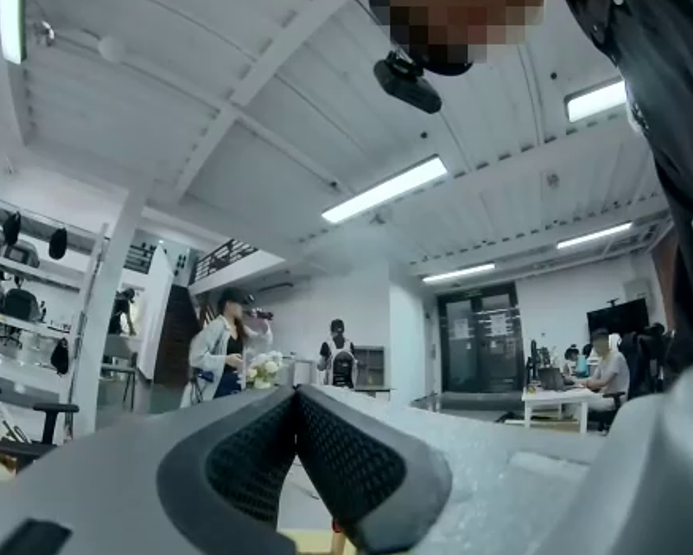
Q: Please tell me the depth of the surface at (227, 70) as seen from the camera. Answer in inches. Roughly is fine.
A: 47
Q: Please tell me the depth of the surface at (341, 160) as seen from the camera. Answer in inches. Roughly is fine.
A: 85
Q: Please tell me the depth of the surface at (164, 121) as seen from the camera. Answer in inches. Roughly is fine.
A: 57
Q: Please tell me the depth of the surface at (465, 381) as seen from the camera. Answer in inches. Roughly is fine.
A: 209
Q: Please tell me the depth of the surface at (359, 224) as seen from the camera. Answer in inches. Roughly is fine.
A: 124
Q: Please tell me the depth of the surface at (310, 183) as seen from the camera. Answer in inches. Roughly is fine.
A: 97
